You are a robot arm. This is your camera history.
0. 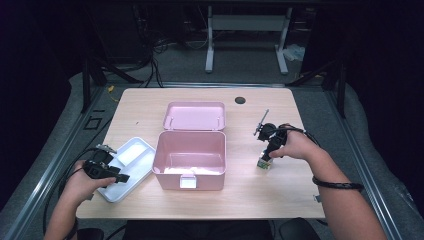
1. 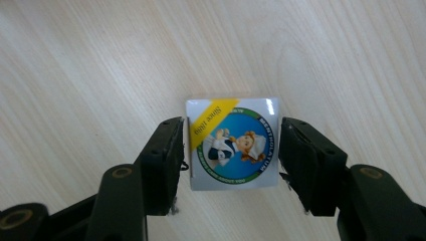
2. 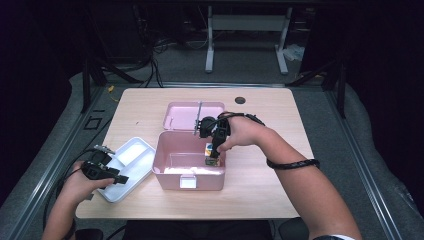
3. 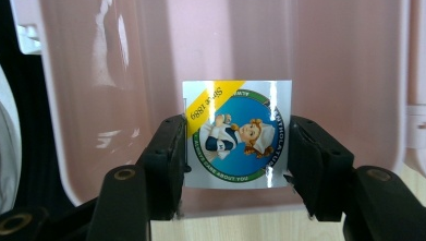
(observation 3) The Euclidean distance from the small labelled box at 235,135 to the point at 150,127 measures 147 mm.
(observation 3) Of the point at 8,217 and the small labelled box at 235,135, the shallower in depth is the point at 8,217.
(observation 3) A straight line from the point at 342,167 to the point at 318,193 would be 11 mm long.
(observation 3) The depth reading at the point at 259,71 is 221 mm.
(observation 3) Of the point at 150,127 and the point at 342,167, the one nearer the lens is the point at 342,167.
